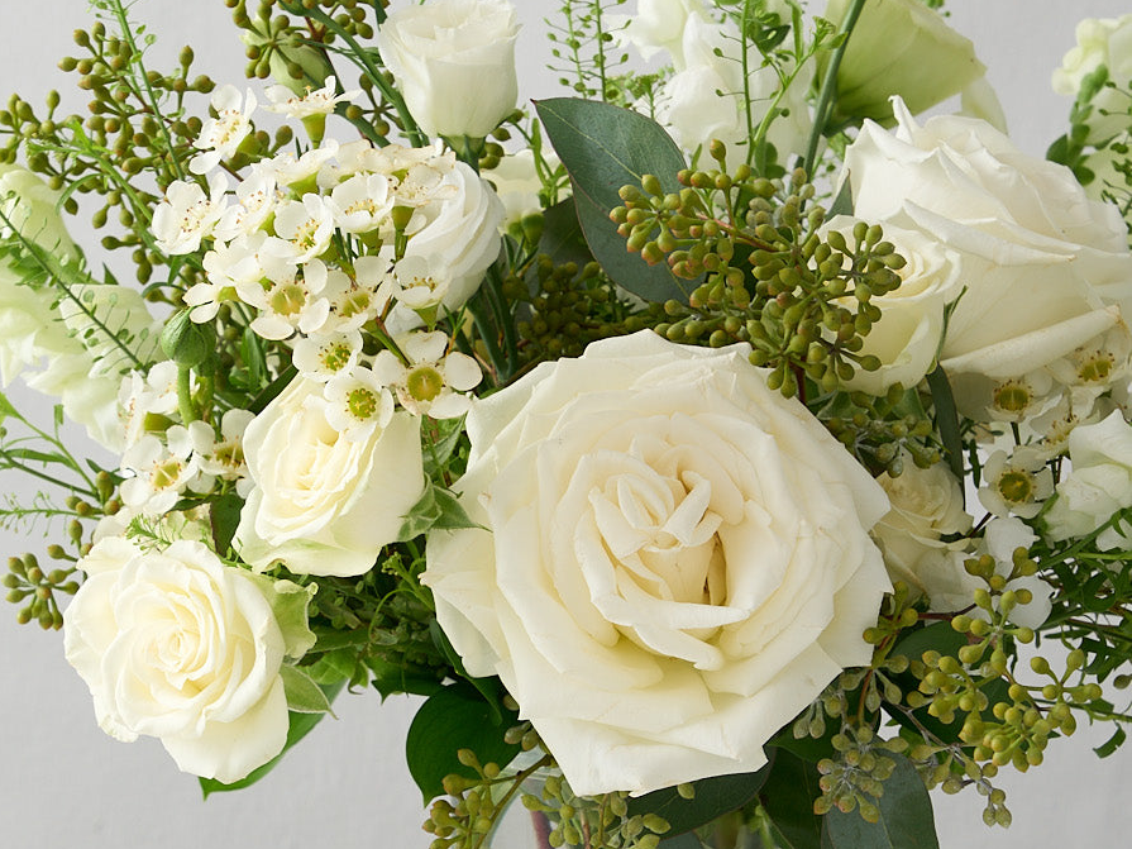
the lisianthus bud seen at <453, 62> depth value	705 mm
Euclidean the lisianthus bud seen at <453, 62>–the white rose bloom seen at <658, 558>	148 mm
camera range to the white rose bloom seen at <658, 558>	638 mm
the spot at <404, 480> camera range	646 mm
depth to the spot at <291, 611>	676 mm
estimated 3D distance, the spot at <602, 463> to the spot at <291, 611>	88 mm
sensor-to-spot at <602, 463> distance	640 mm
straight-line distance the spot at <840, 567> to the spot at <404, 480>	102 mm
